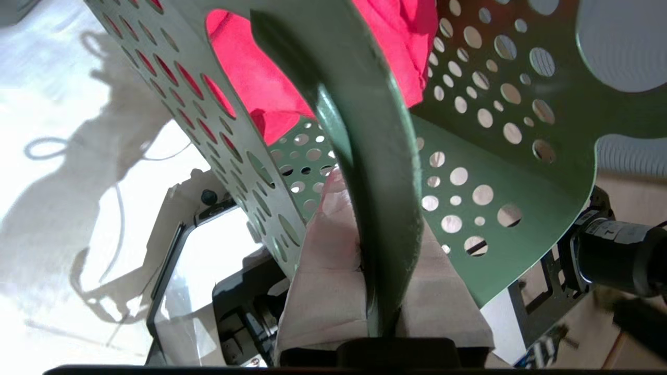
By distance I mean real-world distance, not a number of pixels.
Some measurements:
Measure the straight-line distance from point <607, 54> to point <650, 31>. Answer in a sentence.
Going straight from point <607, 54> to point <650, 31> covers 0.077 metres.
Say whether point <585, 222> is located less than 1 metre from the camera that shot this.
Yes.
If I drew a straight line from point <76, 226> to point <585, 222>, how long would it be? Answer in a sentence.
The real-world distance between point <76, 226> and point <585, 222> is approximately 0.736 metres.
